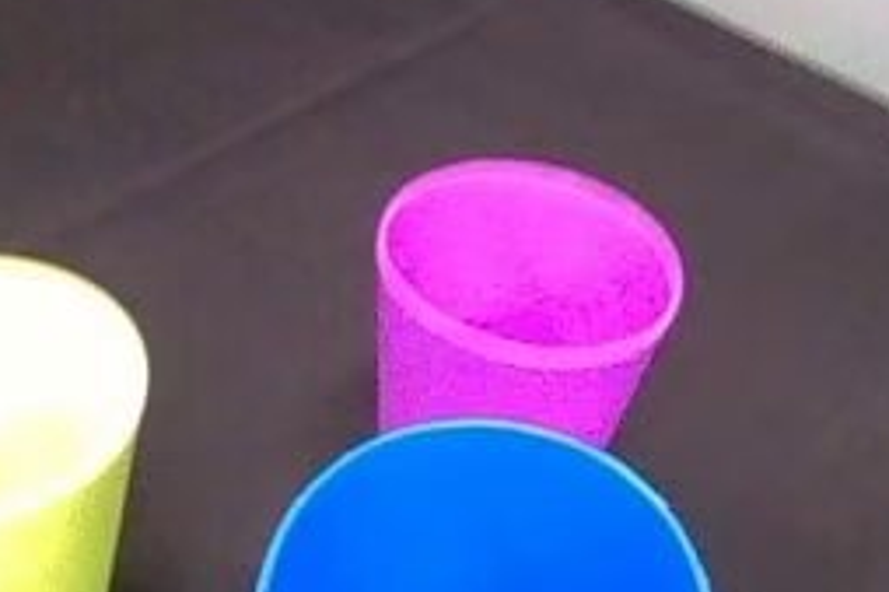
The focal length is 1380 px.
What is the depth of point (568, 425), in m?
0.281
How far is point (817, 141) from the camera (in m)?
0.496
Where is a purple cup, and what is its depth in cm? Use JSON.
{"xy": [533, 281], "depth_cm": 32.8}
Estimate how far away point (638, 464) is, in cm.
35.9
